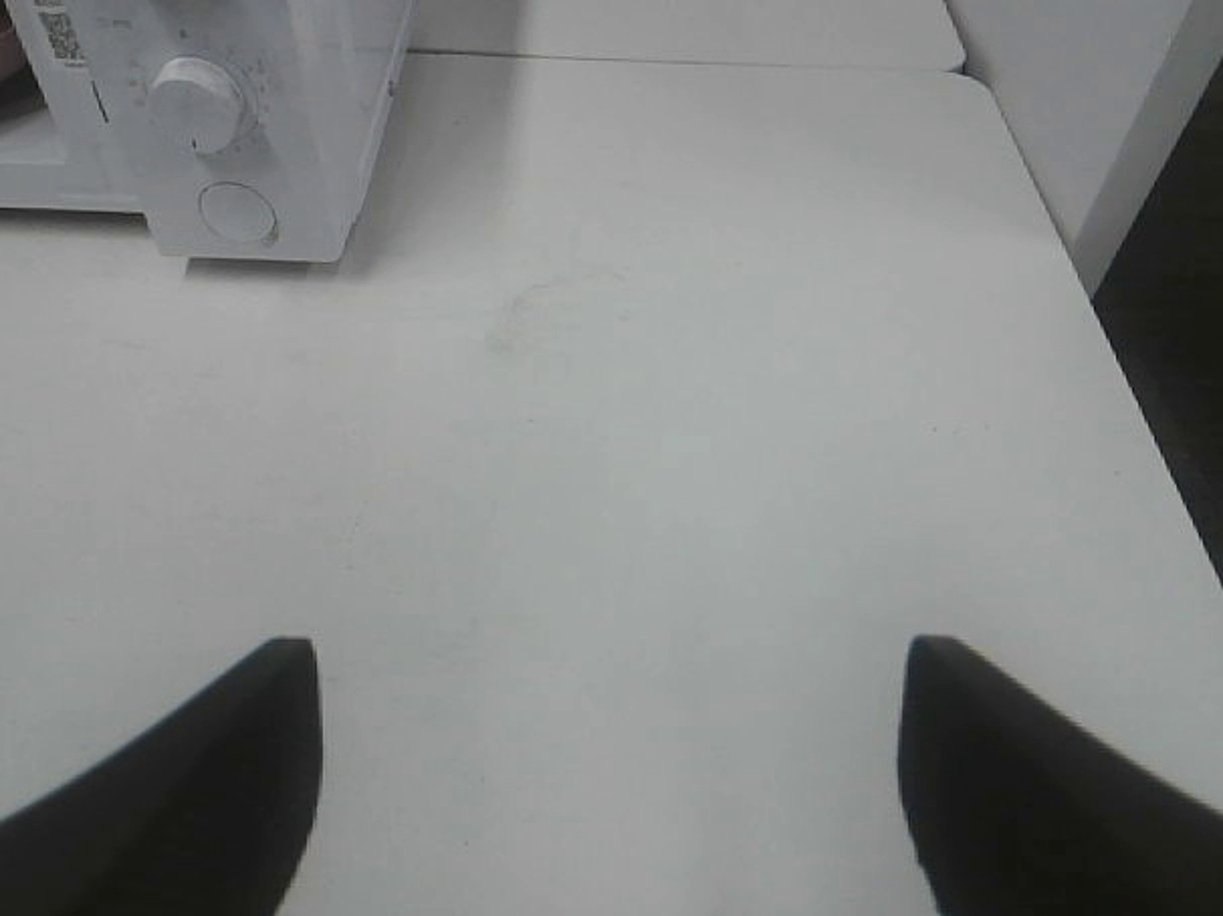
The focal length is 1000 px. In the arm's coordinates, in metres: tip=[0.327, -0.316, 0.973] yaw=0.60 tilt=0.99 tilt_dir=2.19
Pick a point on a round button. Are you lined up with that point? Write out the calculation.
Round button: pixel (239, 212)
Going straight down, the gripper lands: below the picture
Error right in the picture ~ -0.179 m
Error up in the picture ~ 0.335 m
Picture right, in the arm's axes = (cos(yaw), sin(yaw)) = (cos(0.60), sin(0.60)) = (0.825, 0.565)
Picture up, in the arm's axes = (-sin(yaw), cos(yaw)) = (-0.565, 0.825)
Move = error right * picture right + error up * picture up = -0.179 * (0.825, 0.565) + 0.335 * (-0.565, 0.825) = (-0.337, 0.175) m
New position = tip + move = (0.327, -0.316) + (-0.337, 0.175) = (-0.010, -0.141) m
Distance to move = sqrt((-0.337)**2 + 0.175**2) = 0.380 m
Lined up (within 0.02 m)? 0.380 >= 0.02, so no
